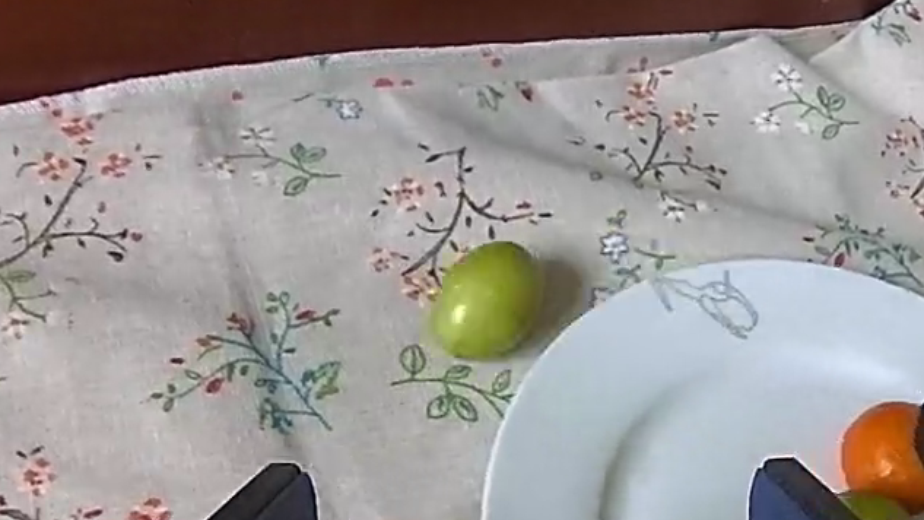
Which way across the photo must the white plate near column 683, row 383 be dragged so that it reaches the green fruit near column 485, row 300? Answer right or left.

left

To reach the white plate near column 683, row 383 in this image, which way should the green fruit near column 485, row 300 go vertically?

down

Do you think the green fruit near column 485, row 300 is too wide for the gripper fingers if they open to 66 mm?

no

